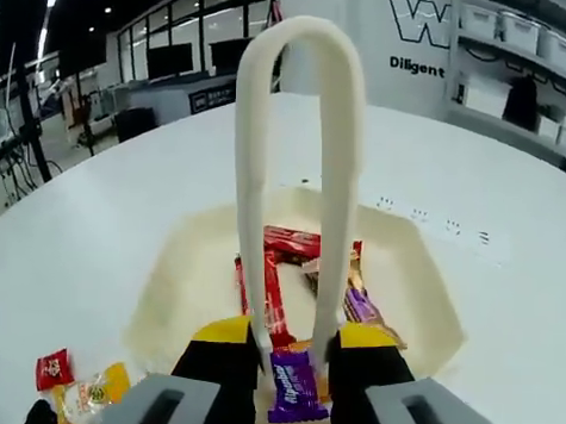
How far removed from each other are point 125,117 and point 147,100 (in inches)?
11.44

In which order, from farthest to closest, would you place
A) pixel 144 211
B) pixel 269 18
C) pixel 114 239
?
pixel 269 18, pixel 144 211, pixel 114 239

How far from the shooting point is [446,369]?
0.12 meters

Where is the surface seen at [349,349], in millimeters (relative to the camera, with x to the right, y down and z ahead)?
(23, 49, 77)

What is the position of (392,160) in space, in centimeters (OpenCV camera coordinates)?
(17.9, -8.4, 37.8)

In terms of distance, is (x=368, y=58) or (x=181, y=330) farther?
(x=368, y=58)

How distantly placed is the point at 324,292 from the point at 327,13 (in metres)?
2.48

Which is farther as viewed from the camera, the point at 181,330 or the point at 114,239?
the point at 114,239

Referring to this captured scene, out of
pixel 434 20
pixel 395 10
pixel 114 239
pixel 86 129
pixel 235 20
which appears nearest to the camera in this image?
pixel 114 239

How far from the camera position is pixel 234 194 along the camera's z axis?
298 millimetres

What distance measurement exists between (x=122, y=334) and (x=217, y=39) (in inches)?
164.73

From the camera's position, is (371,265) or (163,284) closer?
(163,284)

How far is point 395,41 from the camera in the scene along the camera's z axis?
1739 millimetres

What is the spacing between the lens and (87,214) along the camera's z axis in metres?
0.27

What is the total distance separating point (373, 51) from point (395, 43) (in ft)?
0.76

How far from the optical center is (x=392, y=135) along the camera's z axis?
49.0 centimetres

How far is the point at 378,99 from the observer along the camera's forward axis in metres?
2.13

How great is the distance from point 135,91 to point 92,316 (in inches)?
108.35

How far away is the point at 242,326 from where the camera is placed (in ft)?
0.30

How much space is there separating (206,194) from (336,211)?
0.26 metres

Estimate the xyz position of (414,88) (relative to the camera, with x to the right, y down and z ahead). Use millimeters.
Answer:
(1204, -1131, 1886)

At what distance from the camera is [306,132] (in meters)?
0.48

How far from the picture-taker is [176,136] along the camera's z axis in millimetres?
505
